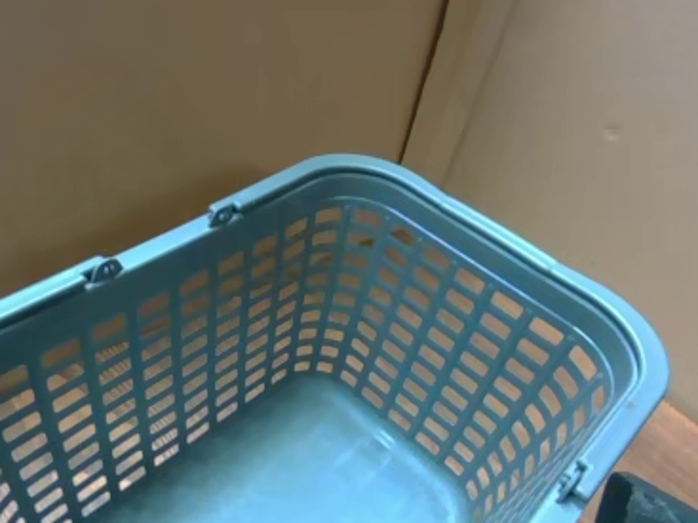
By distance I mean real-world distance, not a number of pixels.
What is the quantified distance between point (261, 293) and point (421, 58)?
15.56 inches

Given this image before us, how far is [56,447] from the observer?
41.0 cm

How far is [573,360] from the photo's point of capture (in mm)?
468

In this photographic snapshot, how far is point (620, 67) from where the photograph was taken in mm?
723

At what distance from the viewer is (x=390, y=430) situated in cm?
61.9

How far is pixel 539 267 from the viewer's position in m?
0.47

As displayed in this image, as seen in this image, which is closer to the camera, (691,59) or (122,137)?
(122,137)

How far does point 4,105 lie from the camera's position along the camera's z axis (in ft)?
1.48

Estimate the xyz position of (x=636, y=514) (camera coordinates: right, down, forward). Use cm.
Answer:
(3.9, 3.5, 8.7)

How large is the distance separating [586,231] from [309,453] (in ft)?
1.53

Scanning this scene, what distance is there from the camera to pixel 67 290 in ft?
1.16

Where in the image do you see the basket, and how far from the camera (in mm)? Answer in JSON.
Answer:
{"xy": [518, 290], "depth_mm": 483}

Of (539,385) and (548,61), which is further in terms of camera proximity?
(548,61)

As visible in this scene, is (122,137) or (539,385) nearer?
(539,385)

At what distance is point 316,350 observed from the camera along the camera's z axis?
0.63 metres

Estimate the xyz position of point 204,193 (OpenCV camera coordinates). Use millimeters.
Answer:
(-154, -72, 648)

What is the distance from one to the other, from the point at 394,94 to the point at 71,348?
1.712 ft

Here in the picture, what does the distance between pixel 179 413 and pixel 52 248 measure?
0.651 ft
